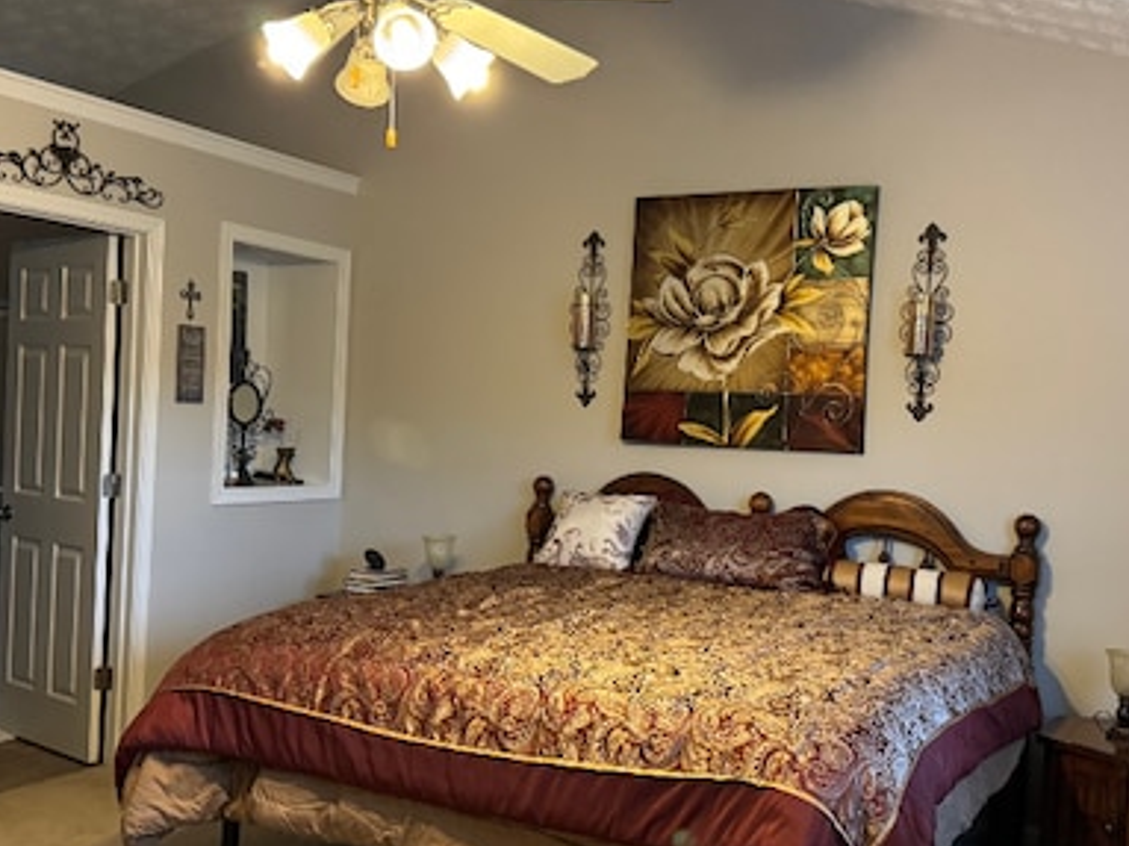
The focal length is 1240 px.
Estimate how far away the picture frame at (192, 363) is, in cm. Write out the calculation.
Edges: (191, 323), (188, 404)
Physical size ≈ 32.4 cm
Size in pixels = √((191 - 188)² + (404 - 323)²) = 81 px
Depth = focal length × physical size / size in pixels = 1240 × 32.4 / 81 = 496.0 cm
